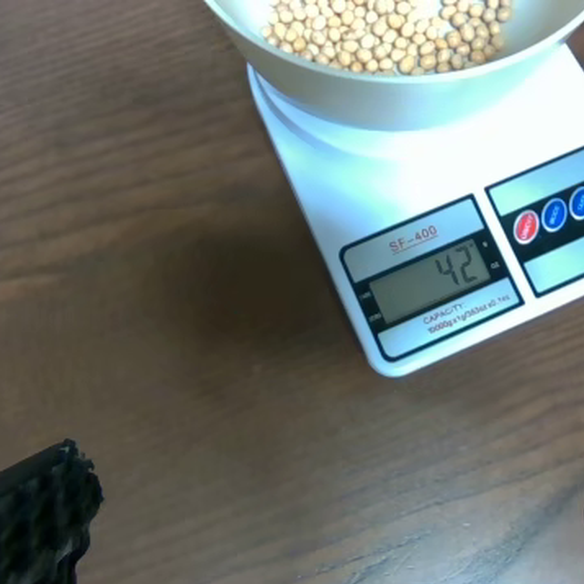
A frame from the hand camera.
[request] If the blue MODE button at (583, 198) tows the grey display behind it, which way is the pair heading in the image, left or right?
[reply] Right
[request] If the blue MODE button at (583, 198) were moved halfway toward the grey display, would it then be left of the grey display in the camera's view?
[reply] No
